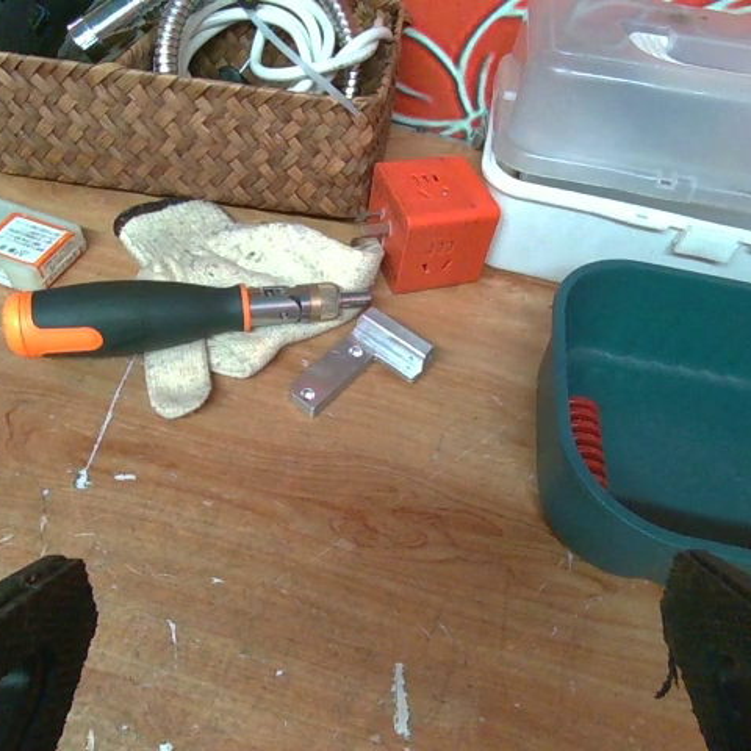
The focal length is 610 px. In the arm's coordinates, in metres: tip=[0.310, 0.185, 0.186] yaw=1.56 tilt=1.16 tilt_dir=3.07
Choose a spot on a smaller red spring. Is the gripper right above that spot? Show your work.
Smaller red spring: at (587, 434)
Spot straight below the gripper: (323, 749)
Error right in the picture: about 0.121 m
Error up in the picture: about 0.132 m
Picture right, in the arm's axes = (cos(yaw), sin(yaw)) = (cos(1.56), sin(1.56)) = (0.011, 1.000)
Picture up, in the arm's axes = (-sin(yaw), cos(yaw)) = (-1.000, 0.011)
Move = error right * picture right + error up * picture up = 0.121 * (0.011, 1.000) + 0.132 * (-1.000, 0.011) = (-0.131, 0.122) m
New position = tip + move = (0.310, 0.185) + (-0.131, 0.122) = (0.179, 0.307) m
Distance to move = sqrt((-0.131)^2 + 0.122^2) = 0.179 m
Lined up (within 0.02 m)? 0.179 >= 0.02, so no
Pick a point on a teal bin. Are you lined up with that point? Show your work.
Teal bin: at (733, 390)
Spot straight below the gripper: (323, 749)
Error right in the picture: about 0.233 m
Error up in the picture: about 0.190 m
Picture right, in the arm's axes = (cos(yaw), sin(yaw)) = (cos(1.56), sin(1.56)) = (0.011, 1.000)
Picture up, in the arm's axes = (-sin(yaw), cos(yaw)) = (-1.000, 0.011)
Move = error right * picture right + error up * picture up = 0.233 * (0.011, 1.000) + 0.190 * (-1.000, 0.011) = (-0.187, 0.235) m
New position = tip + move = (0.310, 0.185) + (-0.187, 0.235) = (0.123, 0.420) m
Distance to move = sqrt((-0.187)^2 + 0.235^2) = 0.300 m
Lined up (within 0.02 m)? 0.300 >= 0.02, so no
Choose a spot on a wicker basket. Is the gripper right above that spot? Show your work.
Wicker basket: at (121, 125)
Spot straight below the gripper: (323, 749)
Error right in the picture: about -0.144 m
Error up in the picture: about 0.307 m
Picture right, in the arm's axes = (cos(yaw), sin(yaw)) = (cos(1.56), sin(1.56)) = (0.011, 1.000)
Picture up, in the arm's axes = (-sin(yaw), cos(yaw)) = (-1.000, 0.011)
Move = error right * picture right + error up * picture up = -0.144 * (0.011, 1.000) + 0.307 * (-1.000, 0.011) = (-0.309, -0.141) m
New position = tip + move = (0.310, 0.185) + (-0.309, -0.141) = (0.001, 0.044) m
Distance to move = sqrt((-0.309)^2 + (-0.141)^2) = 0.340 m
Lined up (within 0.02 m)? 0.340 >= 0.02, so no
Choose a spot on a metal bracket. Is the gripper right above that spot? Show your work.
Metal bracket: at (379, 337)
Spot straight below the gripper: (323, 749)
Error right in the picture: about 0.018 m
Error up in the picture: about 0.195 m
Picture right, in the arm's axes = (cos(yaw), sin(yaw)) = (cos(1.56), sin(1.56)) = (0.011, 1.000)
Picture up, in the arm's axes = (-sin(yaw), cos(yaw)) = (-1.000, 0.011)
Move = error right * picture right + error up * picture up = 0.018 * (0.011, 1.000) + 0.195 * (-1.000, 0.011) = (-0.195, 0.020) m
New position = tip + move = (0.310, 0.185) + (-0.195, 0.020) = (0.115, 0.205) m
Distance to move = sqrt((-0.195)^2 + 0.020^2) = 0.196 m
Lined up (within 0.02 m)? 0.196 >= 0.02, so no
